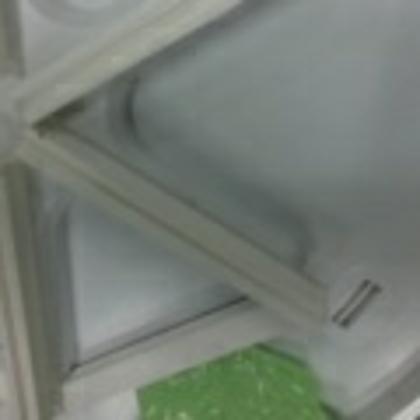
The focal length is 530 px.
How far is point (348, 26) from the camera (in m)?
0.119
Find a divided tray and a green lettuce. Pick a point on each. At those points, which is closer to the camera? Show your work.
Divided tray: at (183, 232), depth ≈ 12.4 cm
Green lettuce: at (229, 386), depth ≈ 15.8 cm
Depths: 12.4 < 15.8
Closer to the camera: divided tray
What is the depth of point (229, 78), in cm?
12.6
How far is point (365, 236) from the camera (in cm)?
13.9
